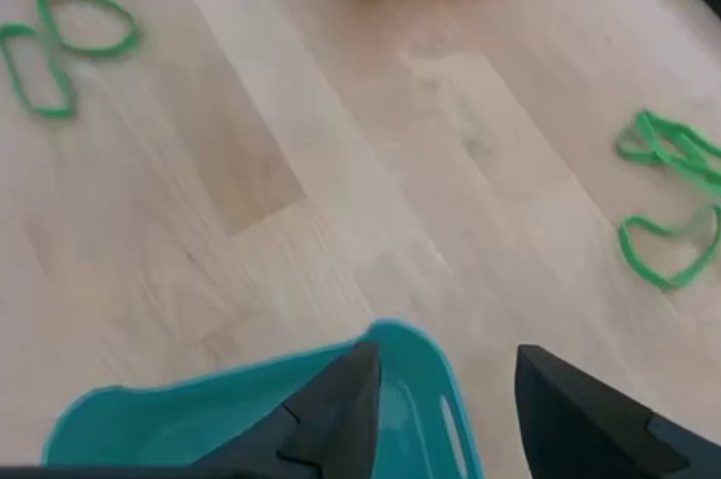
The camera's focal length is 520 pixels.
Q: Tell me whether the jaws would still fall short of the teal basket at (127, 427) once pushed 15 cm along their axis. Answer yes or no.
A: no
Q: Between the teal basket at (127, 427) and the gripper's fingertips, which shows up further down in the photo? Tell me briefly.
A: The teal basket at (127, 427) is further down in the photo.
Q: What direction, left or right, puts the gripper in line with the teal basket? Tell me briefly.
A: The teal basket? left.
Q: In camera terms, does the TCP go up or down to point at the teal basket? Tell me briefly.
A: Down, in the image.
